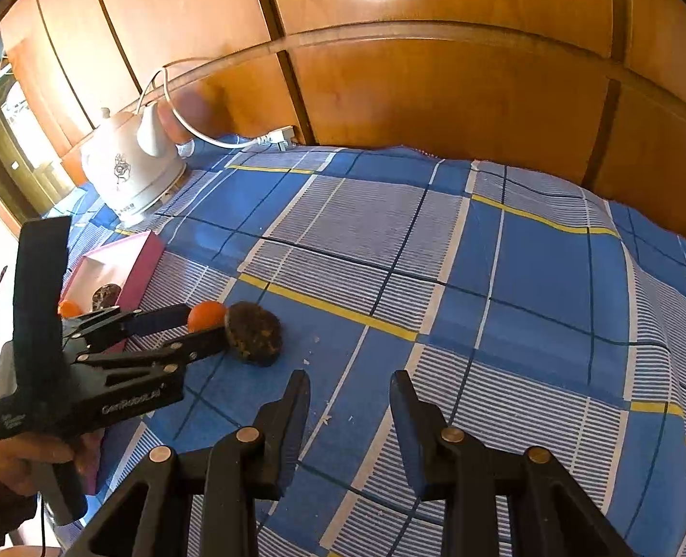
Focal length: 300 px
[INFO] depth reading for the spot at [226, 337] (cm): 19.4
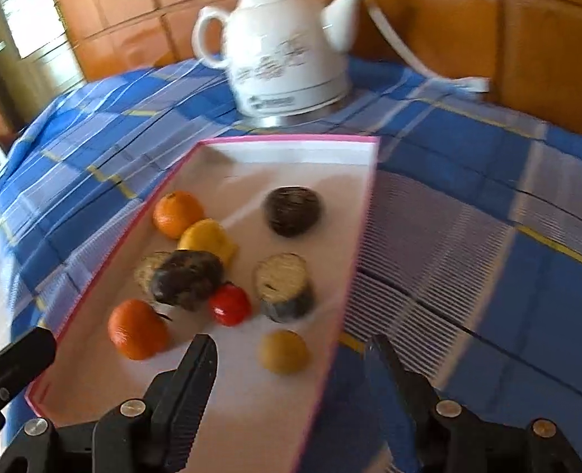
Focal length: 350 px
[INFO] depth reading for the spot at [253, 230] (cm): 27.5
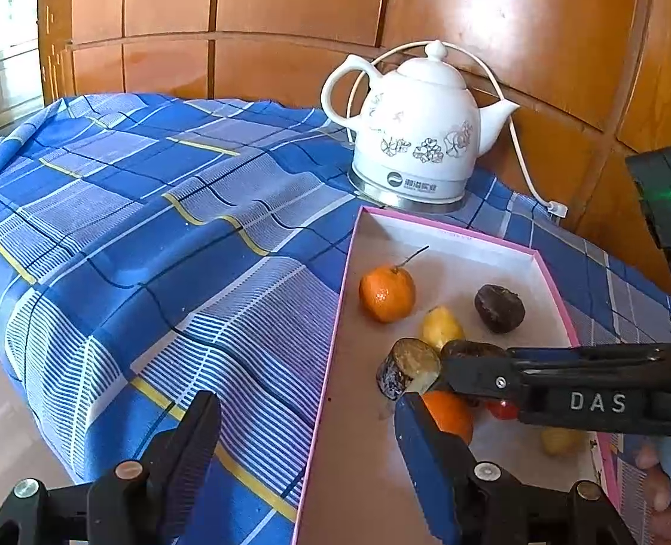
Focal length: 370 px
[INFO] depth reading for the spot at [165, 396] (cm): 19.0
